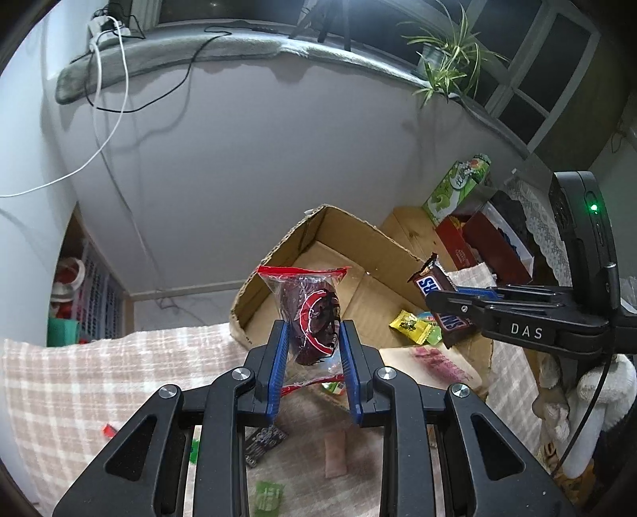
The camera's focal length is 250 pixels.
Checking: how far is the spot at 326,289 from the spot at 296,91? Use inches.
16.9 in.
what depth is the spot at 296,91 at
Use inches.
14.9 in.
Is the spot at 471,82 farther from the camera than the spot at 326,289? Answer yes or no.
Yes.
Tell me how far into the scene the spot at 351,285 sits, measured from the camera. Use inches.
10.9 in.
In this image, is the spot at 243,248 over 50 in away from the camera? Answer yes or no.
No.
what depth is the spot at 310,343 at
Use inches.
4.1 in.
